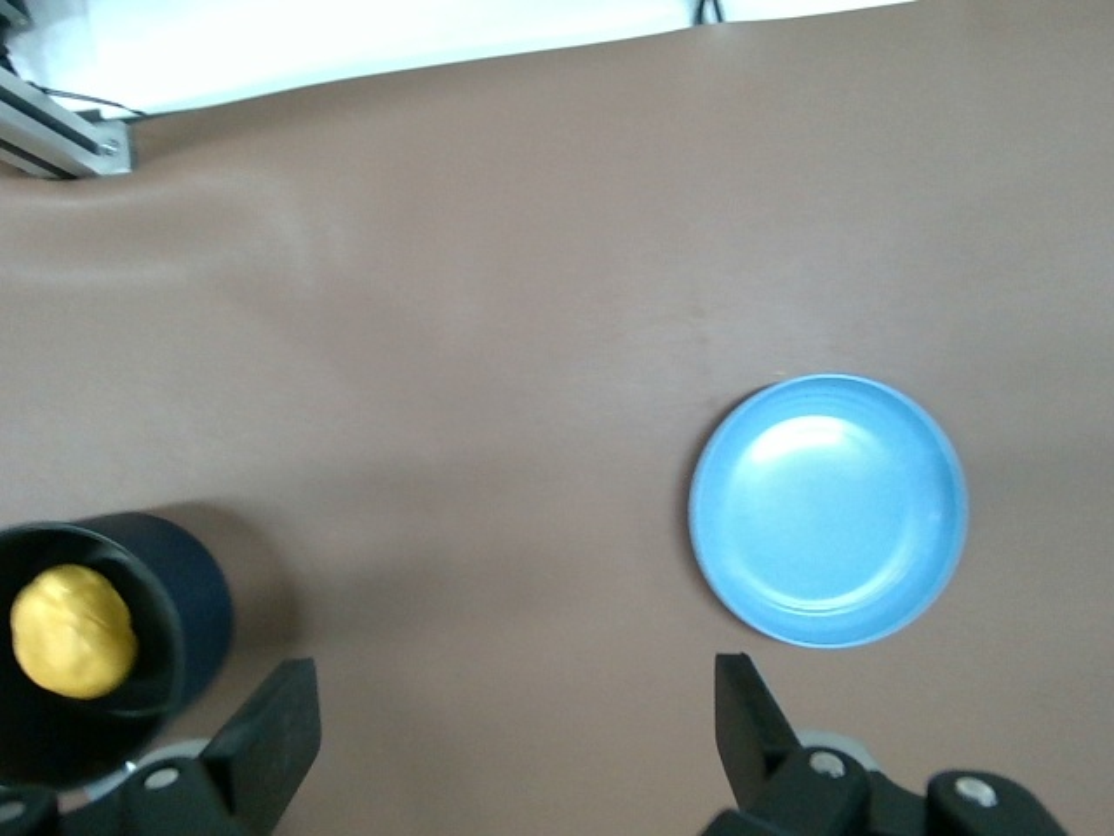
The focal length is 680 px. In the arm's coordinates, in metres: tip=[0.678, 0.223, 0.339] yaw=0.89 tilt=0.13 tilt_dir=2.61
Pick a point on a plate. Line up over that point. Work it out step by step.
Plate: pixel (829, 495)
Going straight down, the gripper lands at: (551, 504)
Error right in the picture: about 0.205 m
Error up in the picture: about 0.005 m
Picture right, in the arm's axes = (cos(yaw), sin(yaw)) = (cos(0.89), sin(0.89)) = (0.629, 0.777)
Picture up, in the arm's axes = (-sin(yaw), cos(yaw)) = (-0.777, 0.629)
Move = error right * picture right + error up * picture up = 0.205 * (0.629, 0.777) + 0.005 * (-0.777, 0.629) = (0.125, 0.162) m
New position = tip + move = (0.678, 0.223) + (0.125, 0.162) = (0.803, 0.385) m
Distance to move = sqrt(0.125^2 + 0.162^2) = 0.205 m
Lined up to begin with (within 0.02 m)? 0.205 >= 0.02, so no
